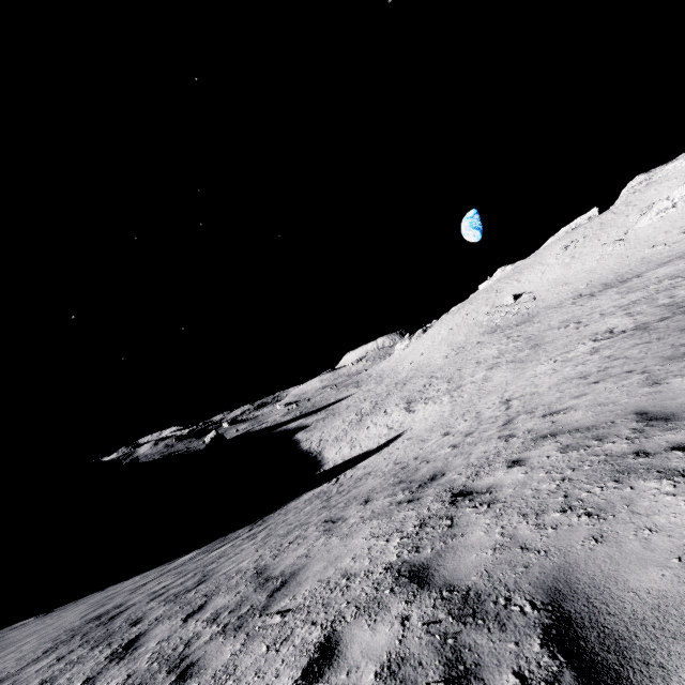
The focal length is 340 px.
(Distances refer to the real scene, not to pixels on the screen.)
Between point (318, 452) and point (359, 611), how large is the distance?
37060mm

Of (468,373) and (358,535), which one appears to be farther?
(468,373)

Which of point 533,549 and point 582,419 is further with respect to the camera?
point 582,419

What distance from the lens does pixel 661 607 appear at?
1956 millimetres

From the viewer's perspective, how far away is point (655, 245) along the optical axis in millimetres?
38625

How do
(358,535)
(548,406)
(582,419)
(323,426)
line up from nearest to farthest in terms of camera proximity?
(358,535)
(582,419)
(548,406)
(323,426)

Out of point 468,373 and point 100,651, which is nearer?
point 100,651

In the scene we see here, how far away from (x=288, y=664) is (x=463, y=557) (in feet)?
6.03

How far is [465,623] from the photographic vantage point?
2484mm

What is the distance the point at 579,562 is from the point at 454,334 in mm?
62672

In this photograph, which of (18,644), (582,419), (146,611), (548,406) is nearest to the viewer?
(582,419)

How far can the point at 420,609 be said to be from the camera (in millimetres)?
2846

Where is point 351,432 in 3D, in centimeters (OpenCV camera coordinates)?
(105, 1046, 3962)

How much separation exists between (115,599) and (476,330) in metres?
54.4

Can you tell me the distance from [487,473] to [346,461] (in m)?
24.6

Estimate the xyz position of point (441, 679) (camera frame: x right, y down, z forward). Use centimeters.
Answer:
(61, 207, 211)

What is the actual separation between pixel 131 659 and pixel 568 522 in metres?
5.97

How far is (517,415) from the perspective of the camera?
34.0ft

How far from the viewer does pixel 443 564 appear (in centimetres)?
338

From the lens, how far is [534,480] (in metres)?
4.44

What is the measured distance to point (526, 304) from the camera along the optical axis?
50.5m

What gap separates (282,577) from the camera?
550 cm

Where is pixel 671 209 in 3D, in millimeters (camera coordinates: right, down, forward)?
(39969, -16183, 41594)
